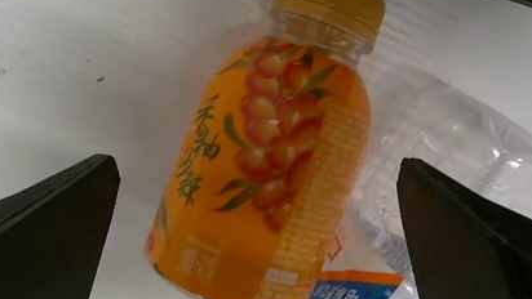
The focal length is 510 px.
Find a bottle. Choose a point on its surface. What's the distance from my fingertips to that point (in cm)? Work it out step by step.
Where the fingertips would meet: pixel (254, 167), depth ≈ 14.9 cm
Bottle: pixel (261, 182), depth ≈ 15.8 cm
Forward = object depth - fingertip depth = 15.8 - 14.9 = 0.9 cm
Right of the fingertips ≈ 0.2 cm
Down from the fingertips ≈ 0.6 cm
Distance = sqrt(forward^2 + right^2 + down^2) = sqrt(0.9^2 + 0.2^2 + 0.6^2) = 1.1 cm
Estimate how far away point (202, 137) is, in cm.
16.8
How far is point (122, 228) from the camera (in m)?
0.228
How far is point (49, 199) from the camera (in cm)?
10.7
